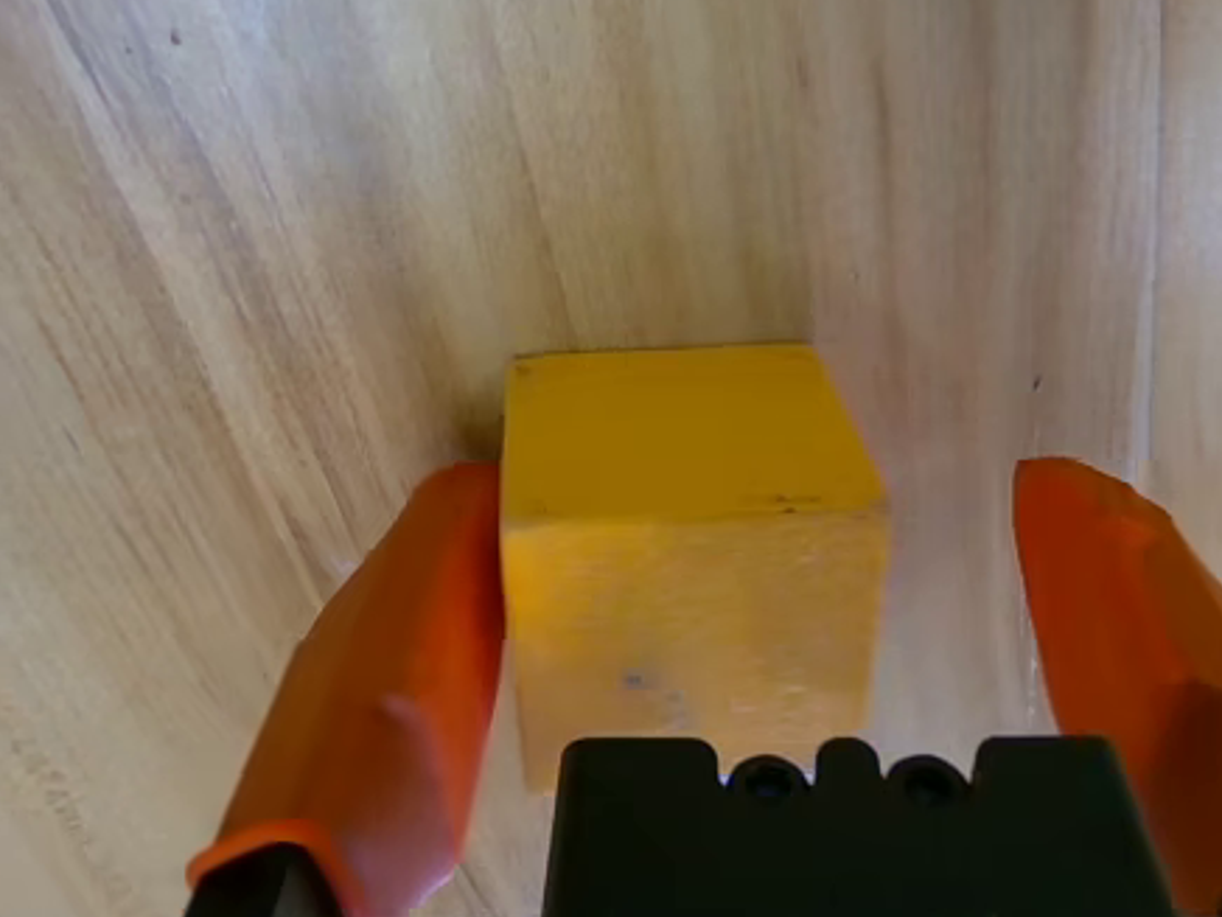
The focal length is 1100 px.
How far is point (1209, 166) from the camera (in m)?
0.143
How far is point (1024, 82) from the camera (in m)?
0.133
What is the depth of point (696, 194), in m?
0.134
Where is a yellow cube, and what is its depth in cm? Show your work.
Position in the image: (696, 500)
Endpoints: (506, 574), (886, 545)
Apparent size = sqrt((886 - 506)^2 + (574 - 545)^2) = 381 px
True size: about 3.9 cm
Depth = focal length * true size / apparent size = 1100 * 3.9 / 381 = 11.3 cm
